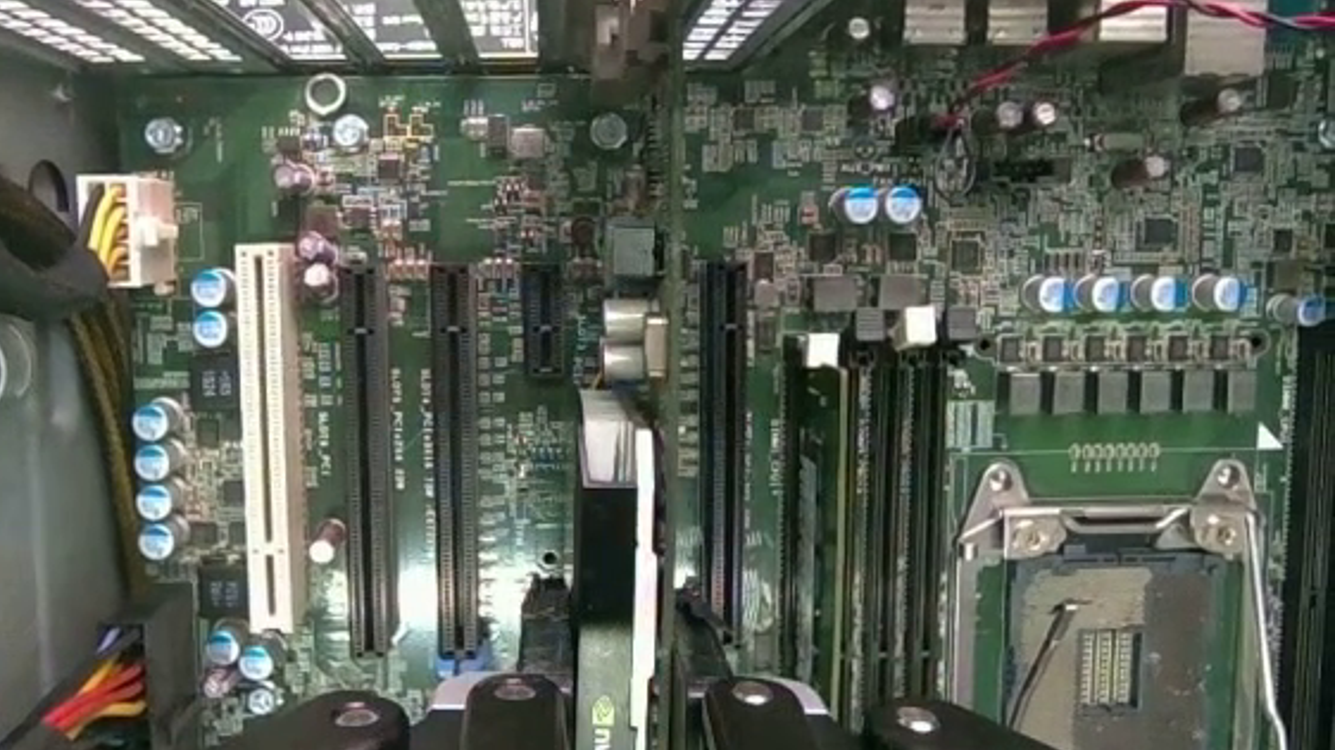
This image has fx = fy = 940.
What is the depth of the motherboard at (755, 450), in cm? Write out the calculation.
Actual span ≈ 27.0 cm
Edge pixels: (142, 480), (1290, 424)
Span in pixels = √((1290 - 142)² + (480 - 424)²) = 1149 px
Distance = focal length · actual span / span in pixels = 940 · 27.0 / 1149 = 22.1 cm
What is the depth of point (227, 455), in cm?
21.5
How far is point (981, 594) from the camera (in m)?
0.22
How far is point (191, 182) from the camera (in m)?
0.21
